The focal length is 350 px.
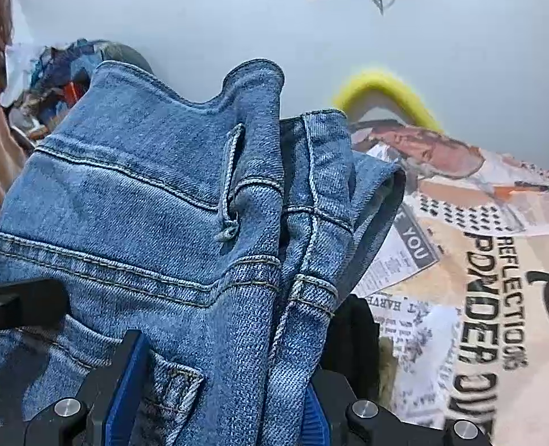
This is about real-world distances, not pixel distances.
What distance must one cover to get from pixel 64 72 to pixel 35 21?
60.5 centimetres

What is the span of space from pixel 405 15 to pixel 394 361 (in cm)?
120.8

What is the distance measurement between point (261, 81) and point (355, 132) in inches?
19.05

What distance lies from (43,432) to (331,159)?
131 millimetres

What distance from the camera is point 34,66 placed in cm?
132.8

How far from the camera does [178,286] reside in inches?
4.84

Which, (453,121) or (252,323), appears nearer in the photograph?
(252,323)

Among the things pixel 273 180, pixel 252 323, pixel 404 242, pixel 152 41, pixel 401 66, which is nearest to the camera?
pixel 252 323

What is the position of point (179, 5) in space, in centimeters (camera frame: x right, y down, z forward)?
(-34.7, -91.5, 122.6)

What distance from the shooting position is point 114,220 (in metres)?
0.13

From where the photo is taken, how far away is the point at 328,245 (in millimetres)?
118

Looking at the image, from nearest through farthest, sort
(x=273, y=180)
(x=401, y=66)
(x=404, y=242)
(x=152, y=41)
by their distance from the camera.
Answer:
(x=273, y=180)
(x=404, y=242)
(x=401, y=66)
(x=152, y=41)

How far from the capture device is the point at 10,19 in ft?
4.43

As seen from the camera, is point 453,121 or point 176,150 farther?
point 453,121

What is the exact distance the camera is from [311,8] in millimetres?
1128

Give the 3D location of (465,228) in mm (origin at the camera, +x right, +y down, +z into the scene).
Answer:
(255, 1, 418)

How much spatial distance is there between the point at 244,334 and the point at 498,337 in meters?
0.28

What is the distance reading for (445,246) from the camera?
40.8 centimetres

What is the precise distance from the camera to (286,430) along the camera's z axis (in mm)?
88

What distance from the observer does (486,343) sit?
0.860 feet

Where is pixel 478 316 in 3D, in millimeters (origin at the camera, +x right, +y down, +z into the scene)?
(208, 85, 302)

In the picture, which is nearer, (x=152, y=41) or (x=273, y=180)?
(x=273, y=180)

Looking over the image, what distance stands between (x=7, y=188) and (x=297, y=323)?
70.19 inches
